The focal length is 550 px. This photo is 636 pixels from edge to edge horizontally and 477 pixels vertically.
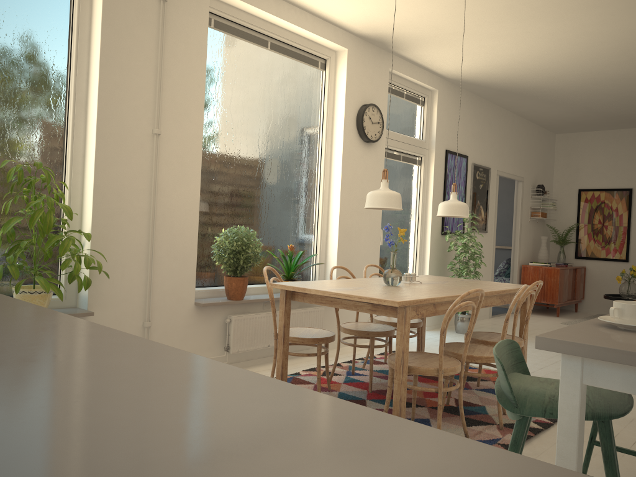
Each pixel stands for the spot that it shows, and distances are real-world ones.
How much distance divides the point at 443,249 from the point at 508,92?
83.8 inches

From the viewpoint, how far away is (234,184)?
4331 millimetres

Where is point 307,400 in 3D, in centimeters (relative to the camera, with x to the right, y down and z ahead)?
(-1, 14, 45)

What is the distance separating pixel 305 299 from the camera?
10.5 ft

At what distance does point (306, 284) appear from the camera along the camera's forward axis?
320cm

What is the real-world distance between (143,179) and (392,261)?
167cm

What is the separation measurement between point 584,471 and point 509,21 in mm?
3610

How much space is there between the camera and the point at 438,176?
6351 millimetres

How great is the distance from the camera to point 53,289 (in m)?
2.92

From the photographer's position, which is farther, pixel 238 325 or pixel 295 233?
pixel 295 233

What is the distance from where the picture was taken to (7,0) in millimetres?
3064

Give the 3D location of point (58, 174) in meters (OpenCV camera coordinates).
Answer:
(-1.56, -0.36, 3.31)

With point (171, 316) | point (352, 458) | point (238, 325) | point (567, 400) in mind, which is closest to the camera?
point (352, 458)

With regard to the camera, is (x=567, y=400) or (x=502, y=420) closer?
(x=567, y=400)

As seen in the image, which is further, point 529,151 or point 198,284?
point 529,151

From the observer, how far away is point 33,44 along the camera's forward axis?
125 inches

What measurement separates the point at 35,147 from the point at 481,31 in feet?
12.2

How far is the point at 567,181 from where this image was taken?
9075 millimetres

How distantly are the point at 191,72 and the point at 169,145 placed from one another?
1.77ft

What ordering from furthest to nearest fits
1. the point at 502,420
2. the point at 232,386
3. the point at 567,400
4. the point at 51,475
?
the point at 502,420, the point at 567,400, the point at 232,386, the point at 51,475

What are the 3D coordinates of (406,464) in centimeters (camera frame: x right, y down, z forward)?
(5, 14, 33)

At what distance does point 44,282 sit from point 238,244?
4.63 ft

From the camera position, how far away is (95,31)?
11.0 ft
